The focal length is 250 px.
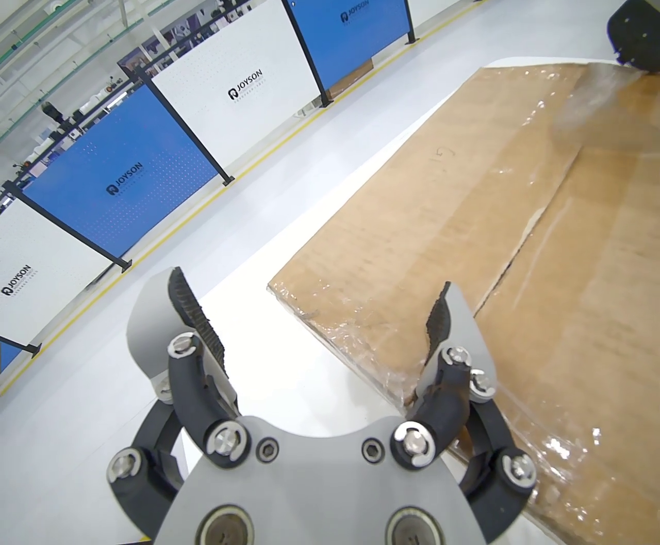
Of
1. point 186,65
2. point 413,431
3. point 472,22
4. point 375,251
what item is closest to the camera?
point 413,431

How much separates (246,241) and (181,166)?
1.263 m

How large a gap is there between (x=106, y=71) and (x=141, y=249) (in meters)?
4.727

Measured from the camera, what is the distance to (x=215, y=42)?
202.1 centimetres

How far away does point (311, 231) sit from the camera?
0.449 meters

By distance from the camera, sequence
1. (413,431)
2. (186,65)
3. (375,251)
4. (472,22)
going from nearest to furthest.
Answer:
(413,431)
(375,251)
(186,65)
(472,22)

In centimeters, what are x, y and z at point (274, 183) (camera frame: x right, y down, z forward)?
(-41.0, -84.9, 219.7)

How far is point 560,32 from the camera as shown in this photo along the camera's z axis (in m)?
1.824

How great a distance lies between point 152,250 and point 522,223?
296.2cm

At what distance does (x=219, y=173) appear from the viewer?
255.9 cm

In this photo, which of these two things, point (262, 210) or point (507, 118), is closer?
point (507, 118)

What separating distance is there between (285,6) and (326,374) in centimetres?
324.5

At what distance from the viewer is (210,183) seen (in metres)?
2.771

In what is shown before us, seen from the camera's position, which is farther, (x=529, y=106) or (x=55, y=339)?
(x=55, y=339)

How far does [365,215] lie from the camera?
0.562 feet

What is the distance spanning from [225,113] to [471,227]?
290.0 centimetres

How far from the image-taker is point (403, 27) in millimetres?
2796

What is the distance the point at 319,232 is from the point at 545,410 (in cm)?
14.9

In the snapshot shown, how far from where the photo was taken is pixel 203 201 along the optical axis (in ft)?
8.610

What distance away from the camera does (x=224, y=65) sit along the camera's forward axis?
84.46 inches

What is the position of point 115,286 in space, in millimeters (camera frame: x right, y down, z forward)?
(-2034, 74, 2367)

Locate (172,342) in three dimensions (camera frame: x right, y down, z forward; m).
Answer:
(-0.050, 0.022, 0.083)

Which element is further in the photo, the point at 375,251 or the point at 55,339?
the point at 55,339
